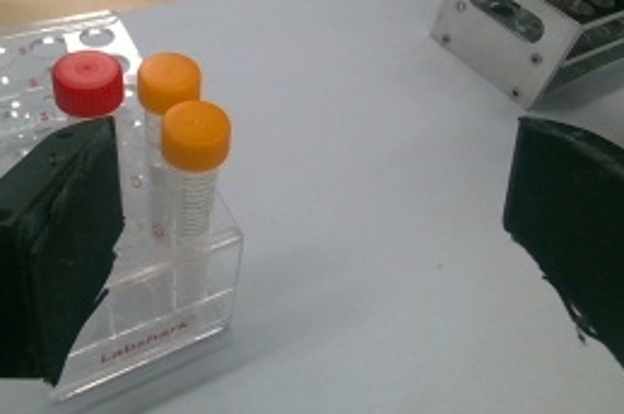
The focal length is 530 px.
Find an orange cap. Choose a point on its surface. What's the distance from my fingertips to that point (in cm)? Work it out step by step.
Where the fingertips would meet: pixel (306, 148), depth ~ 11.2 cm
Orange cap: pixel (193, 123), depth ~ 15.4 cm
Forward = object depth - fingertip depth = 15.4 - 11.2 = 4.2 cm
Right of the fingertips ~ -2.9 cm
Down from the fingertips ~ -0.7 cm
Distance = sqrt(forward**2 + right**2 + down**2) = sqrt(4.2**2 + (-2.9)**2 + (-0.7)**2) = 5.2 cm
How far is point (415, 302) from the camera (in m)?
0.257
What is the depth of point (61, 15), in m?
0.428
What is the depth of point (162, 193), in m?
0.195
